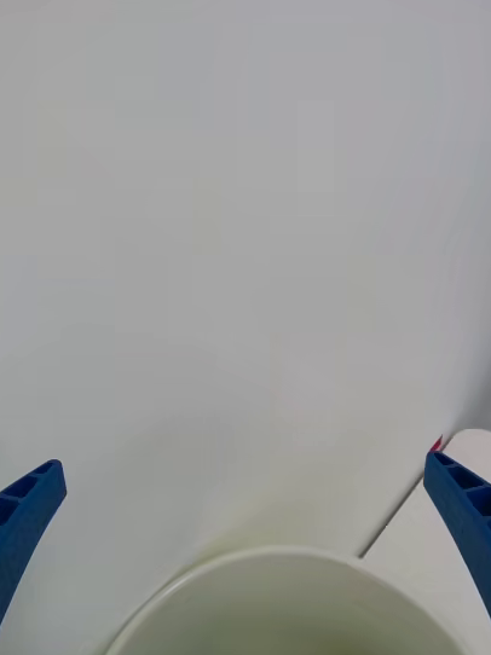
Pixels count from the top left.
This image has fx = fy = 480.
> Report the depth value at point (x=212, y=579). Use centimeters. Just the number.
29
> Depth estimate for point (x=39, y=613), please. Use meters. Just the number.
0.21
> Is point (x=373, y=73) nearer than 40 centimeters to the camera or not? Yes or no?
Yes
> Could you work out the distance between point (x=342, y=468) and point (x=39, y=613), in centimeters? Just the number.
26
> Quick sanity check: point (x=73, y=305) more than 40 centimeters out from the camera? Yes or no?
No
